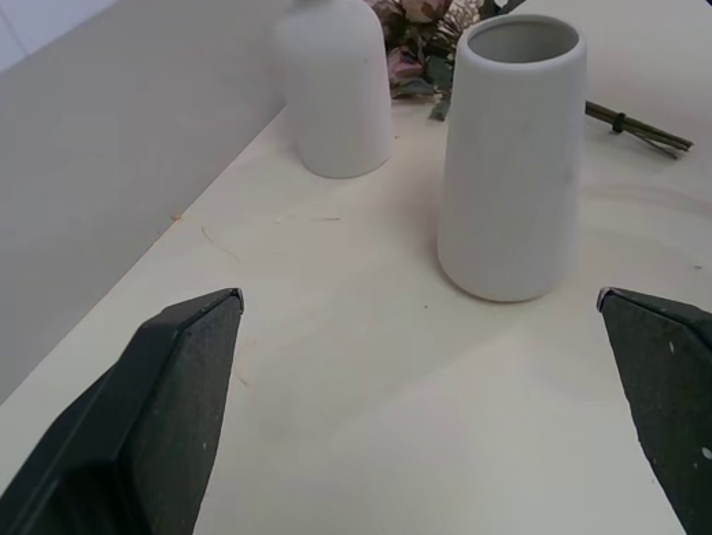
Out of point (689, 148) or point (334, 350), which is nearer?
point (334, 350)

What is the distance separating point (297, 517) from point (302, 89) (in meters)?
0.264

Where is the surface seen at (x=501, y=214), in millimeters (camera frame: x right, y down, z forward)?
(72, -26, 268)

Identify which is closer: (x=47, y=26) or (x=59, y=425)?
(x=59, y=425)

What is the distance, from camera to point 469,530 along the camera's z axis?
0.228 meters

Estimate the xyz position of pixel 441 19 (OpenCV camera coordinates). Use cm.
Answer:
(7.2, -20.8, 45.1)

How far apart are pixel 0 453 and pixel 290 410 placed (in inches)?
6.25

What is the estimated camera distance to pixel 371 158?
0.409m

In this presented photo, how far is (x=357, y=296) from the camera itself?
33.0 cm

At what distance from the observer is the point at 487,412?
0.266 metres

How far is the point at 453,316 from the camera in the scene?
0.309 m

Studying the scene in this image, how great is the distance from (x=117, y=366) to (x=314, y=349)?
9.43 inches

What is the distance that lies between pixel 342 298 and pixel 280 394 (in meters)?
0.072

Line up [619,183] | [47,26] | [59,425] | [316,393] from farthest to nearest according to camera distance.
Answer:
[47,26] > [619,183] > [316,393] > [59,425]

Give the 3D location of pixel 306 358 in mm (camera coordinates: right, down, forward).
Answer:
(-27, 51, 303)

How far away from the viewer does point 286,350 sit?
0.310 metres

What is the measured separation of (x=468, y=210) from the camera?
0.908ft

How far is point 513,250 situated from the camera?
0.279 metres

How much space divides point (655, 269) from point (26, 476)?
1.088 ft

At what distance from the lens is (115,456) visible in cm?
5.9

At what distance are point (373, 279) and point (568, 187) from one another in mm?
129

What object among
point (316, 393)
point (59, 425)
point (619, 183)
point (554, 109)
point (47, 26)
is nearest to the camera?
point (59, 425)

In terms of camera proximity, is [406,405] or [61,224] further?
[61,224]
